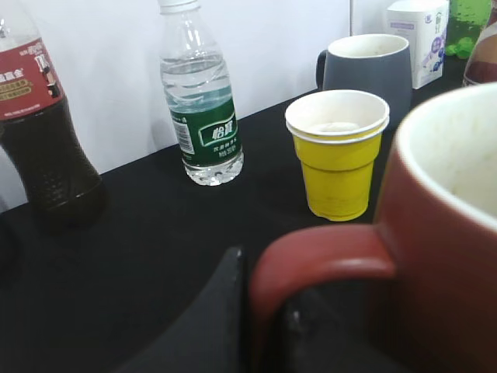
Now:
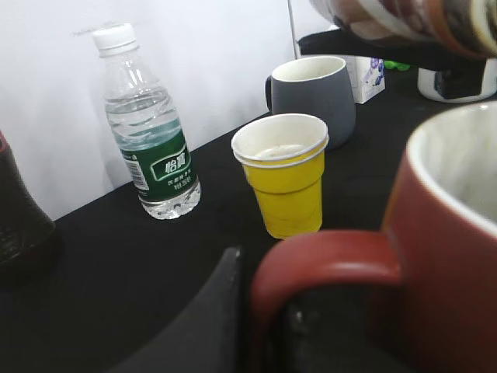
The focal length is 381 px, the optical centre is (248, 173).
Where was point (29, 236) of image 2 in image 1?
[77, 186]
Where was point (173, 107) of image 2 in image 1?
[226, 73]
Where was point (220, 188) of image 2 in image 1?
[262, 160]
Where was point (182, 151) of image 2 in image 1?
[230, 118]
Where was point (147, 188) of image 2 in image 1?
[192, 152]
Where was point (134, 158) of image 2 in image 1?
[184, 121]
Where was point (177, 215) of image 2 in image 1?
[218, 183]
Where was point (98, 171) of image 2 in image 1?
[144, 131]
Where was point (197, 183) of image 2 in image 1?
[241, 153]
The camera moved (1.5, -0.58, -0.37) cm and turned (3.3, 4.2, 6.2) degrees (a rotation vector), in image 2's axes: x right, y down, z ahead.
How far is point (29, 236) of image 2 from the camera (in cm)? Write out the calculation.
Match in image 1: (77, 186)
Lens distortion: small
Without the rotation = (77, 186) rotated by (-3.3, -4.2, -6.2) degrees = (45, 230)
Shift in x = 45 - 29 = 16 px
Pixels from centre = 45 - 248 = -203 px
Depth = (focal length * move right - pixels from centre * move ahead) / shift = (381 * 1.5 - (-203) * (-0.37)) / 16 = (571.5 - 75.11) / 16 = 496.39 / 16 = 31.0 cm
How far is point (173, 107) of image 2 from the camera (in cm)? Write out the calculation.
Match in image 1: (226, 73)
Lens distortion: small
Without the rotation = (226, 73) rotated by (-3.3, -4.2, -6.2) degrees = (189, 100)
Shift in x = 189 - 173 = 16 px
Pixels from centre = 189 - 248 = -59 px
Depth = (focal length * move right - pixels from centre * move ahead) / shift = (381 * 1.5 - (-59) * (-0.37)) / 16 = (571.5 - 21.83) / 16 = 549.67 / 16 = 34.4 cm
